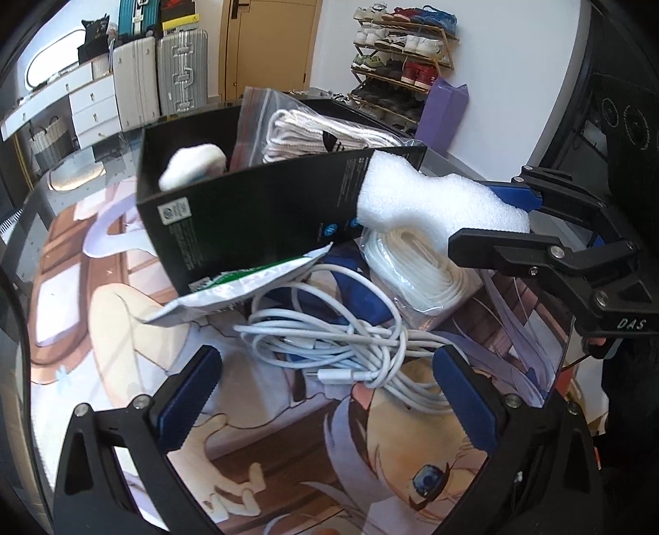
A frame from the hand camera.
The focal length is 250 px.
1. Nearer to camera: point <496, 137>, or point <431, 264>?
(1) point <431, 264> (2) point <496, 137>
1
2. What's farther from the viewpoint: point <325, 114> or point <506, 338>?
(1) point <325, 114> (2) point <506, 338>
1
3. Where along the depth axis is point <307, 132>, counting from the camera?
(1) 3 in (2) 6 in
2
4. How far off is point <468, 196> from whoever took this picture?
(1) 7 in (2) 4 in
2
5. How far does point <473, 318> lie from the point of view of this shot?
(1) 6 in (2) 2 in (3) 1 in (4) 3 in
1
